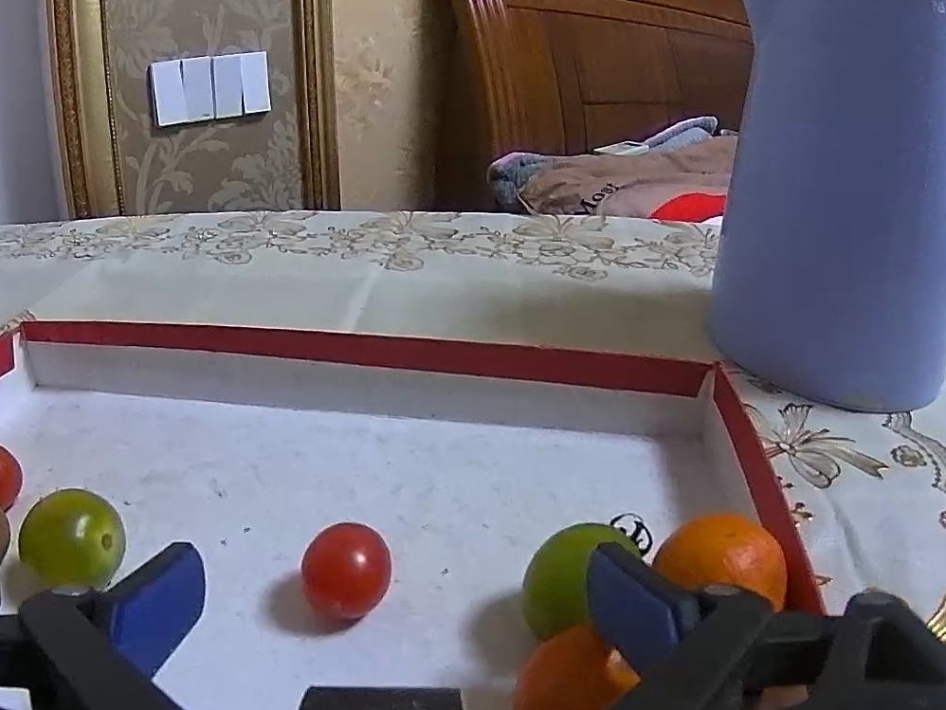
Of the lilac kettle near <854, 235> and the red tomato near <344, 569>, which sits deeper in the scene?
The lilac kettle
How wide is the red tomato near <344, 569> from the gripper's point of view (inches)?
1.0 inches
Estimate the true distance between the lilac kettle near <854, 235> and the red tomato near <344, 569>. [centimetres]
26.7 centimetres
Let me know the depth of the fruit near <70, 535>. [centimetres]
18.8 centimetres
